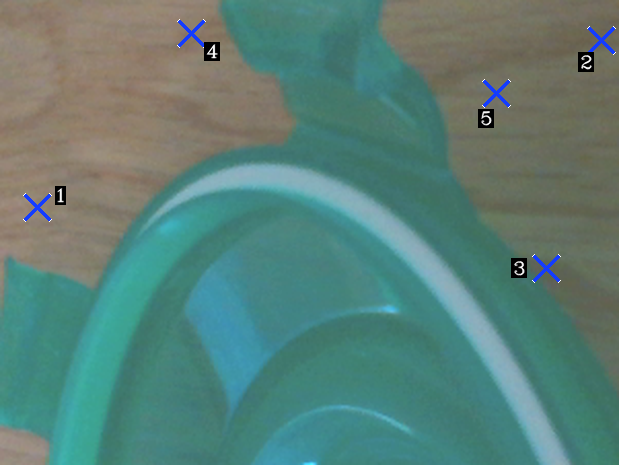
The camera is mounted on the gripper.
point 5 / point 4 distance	66 mm
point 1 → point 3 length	126 mm
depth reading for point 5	163 mm
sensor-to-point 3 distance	159 mm
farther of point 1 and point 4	point 1
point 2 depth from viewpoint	150 mm
